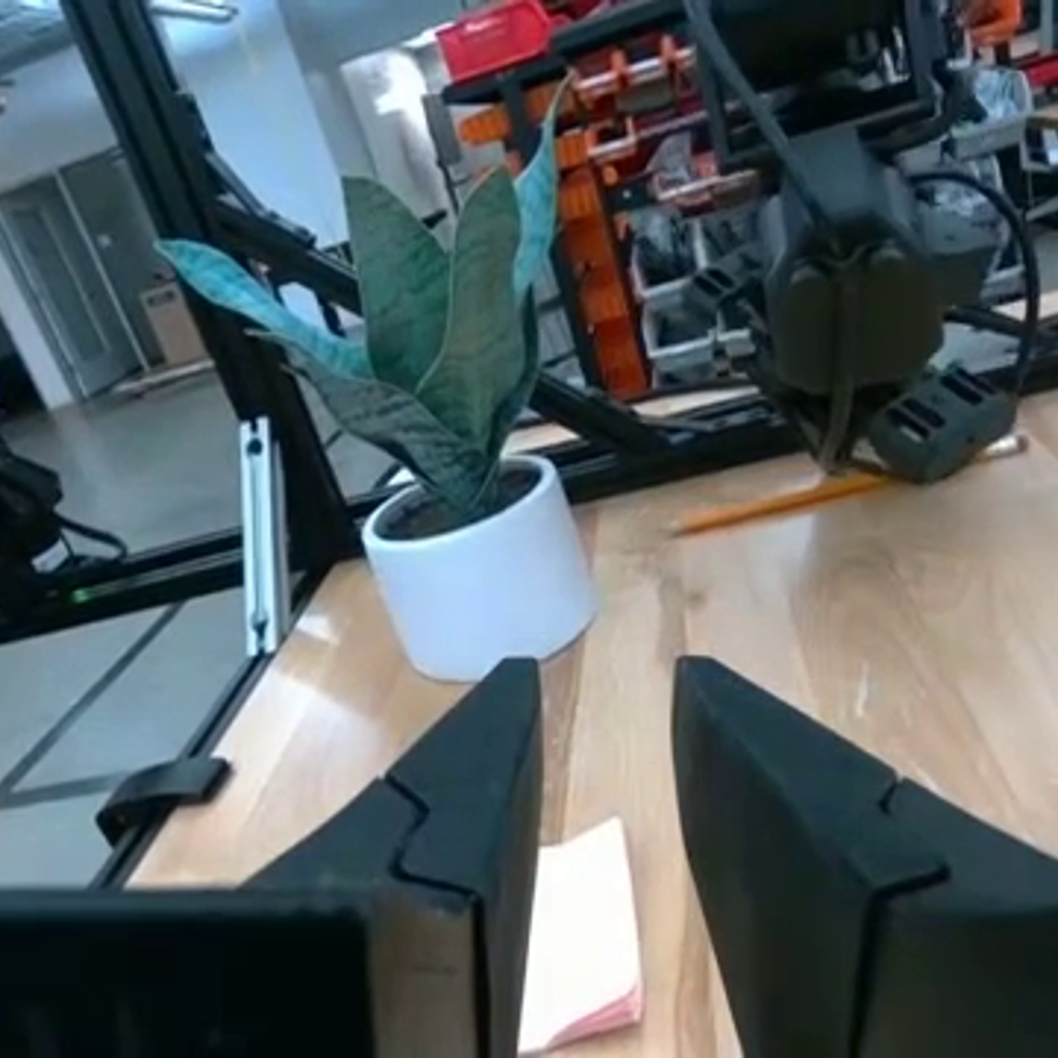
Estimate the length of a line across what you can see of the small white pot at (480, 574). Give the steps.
Physical size ≈ 9.4 cm
Edges: (386, 604), (579, 540)
Size in the image = √((579 - 386)² + (604 - 540)²) = 203 px
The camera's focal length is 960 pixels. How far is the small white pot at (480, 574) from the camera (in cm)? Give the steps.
Depth = focal length · physical size / size in the image = 960 · 9.4 / 203 = 44.5 cm
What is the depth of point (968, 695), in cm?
32.6
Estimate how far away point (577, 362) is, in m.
2.59
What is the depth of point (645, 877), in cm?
29.7
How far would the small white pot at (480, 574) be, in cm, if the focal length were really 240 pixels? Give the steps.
Depth = focal length · physical size / size in the image = 240 · 9.4 / 203 = 11.1 cm
